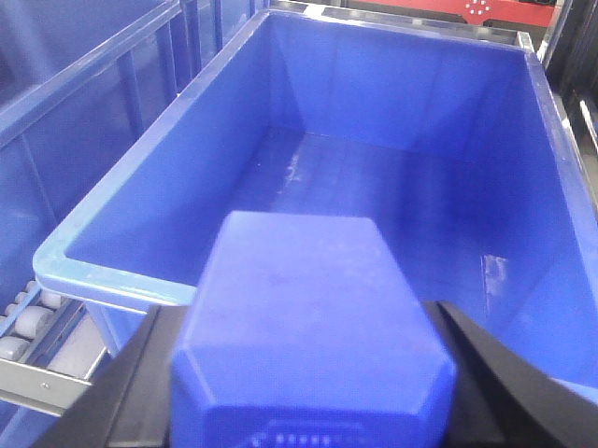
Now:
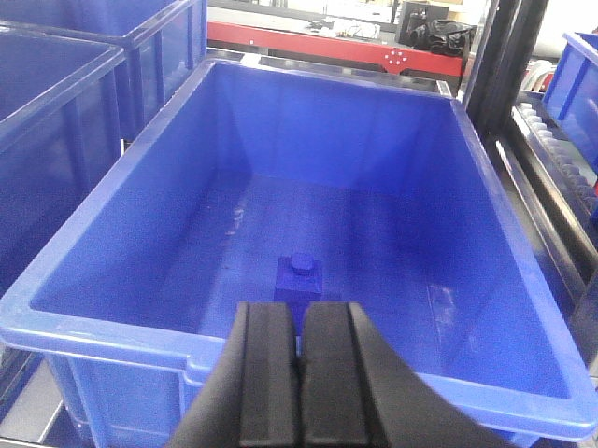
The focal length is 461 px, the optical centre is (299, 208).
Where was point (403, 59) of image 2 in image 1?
[485, 8]
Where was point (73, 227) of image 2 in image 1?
[112, 180]
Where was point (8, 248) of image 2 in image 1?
[67, 197]
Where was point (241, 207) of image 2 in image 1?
[292, 166]
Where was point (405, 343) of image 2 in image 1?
hidden
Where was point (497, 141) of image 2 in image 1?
[582, 101]
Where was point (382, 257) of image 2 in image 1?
[435, 223]
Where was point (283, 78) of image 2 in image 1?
[341, 30]
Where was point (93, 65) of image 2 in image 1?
[149, 18]
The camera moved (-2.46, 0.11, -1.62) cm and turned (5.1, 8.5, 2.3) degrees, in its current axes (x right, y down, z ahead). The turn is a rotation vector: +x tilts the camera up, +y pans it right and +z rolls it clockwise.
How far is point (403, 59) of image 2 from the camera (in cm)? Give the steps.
Same point in image 1: (485, 8)
Lens distortion: small
With the camera's turn undone = (485, 8) rotated by (-5.1, -8.5, -2.3) degrees = (398, 57)
Disparity in x = 398 - 403 = -5 px, too small to triangulate
Depth ~ 172.6 cm
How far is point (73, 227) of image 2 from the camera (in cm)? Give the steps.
Same point in image 1: (112, 180)
Lens distortion: small
With the camera's turn undone = (112, 180) rotated by (-5.1, -8.5, -2.3) degrees = (27, 230)
Disparity in x = 27 - 73 = -46 px
Pixels from centre = 27 - 299 = -272 px
Depth = (focal length * move right - pixels from centre * move ahead) / disparity = (461 * (-2.46) - (-272) * (-1.62)) / (-46) = (-1134.06 - 440.64) / (-46) = -1574.7 / (-46) = 34.2 cm
